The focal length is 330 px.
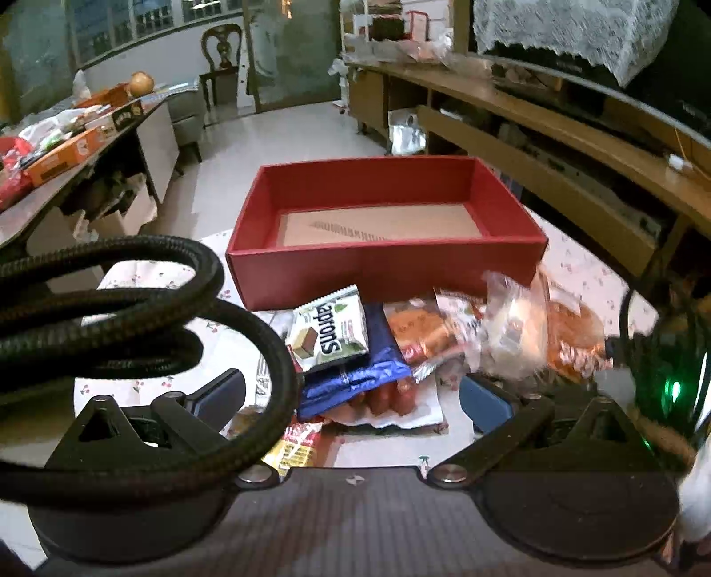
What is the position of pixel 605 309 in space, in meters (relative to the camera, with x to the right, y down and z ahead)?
(0.277, 0.013, 0.290)

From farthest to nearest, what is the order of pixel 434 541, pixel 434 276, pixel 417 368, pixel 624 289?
pixel 624 289 > pixel 434 276 > pixel 417 368 > pixel 434 541

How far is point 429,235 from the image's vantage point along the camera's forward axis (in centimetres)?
37.8

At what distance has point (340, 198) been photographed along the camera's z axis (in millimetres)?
415

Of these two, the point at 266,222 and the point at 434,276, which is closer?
the point at 434,276

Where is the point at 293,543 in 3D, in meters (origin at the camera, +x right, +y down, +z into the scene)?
(-0.010, 0.039, 0.042)

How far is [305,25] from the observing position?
1940 millimetres

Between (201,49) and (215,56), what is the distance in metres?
0.196

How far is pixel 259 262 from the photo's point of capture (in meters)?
0.256

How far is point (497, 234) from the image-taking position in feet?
1.161

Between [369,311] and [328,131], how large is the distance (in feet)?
5.477

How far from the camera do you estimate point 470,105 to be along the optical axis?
689 millimetres

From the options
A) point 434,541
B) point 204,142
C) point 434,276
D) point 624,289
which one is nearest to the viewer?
point 434,541

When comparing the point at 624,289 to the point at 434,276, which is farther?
the point at 624,289

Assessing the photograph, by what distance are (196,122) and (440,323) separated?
5.234 ft

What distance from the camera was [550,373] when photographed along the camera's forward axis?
0.209 metres

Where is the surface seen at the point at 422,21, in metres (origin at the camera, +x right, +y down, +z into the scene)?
(0.302, -1.225, 1.062)

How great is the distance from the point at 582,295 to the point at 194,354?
375mm

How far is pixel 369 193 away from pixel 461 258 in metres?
0.199

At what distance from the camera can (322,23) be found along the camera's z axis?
1.956m

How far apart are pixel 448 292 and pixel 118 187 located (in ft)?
2.934

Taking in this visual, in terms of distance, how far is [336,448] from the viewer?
0.213 m
